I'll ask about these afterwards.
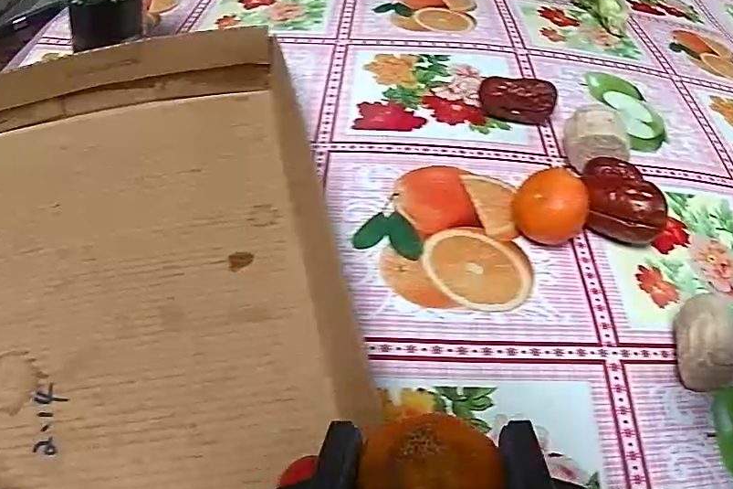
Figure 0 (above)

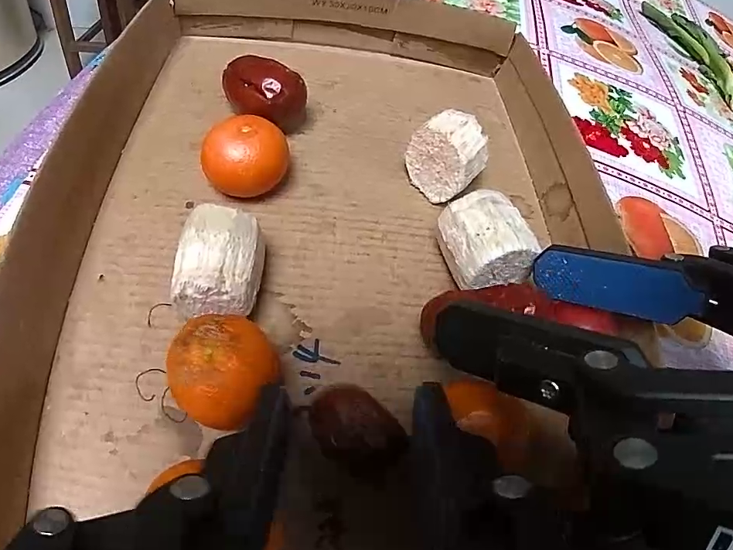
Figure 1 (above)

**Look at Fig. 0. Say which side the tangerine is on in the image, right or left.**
right

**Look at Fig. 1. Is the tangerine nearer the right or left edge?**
left

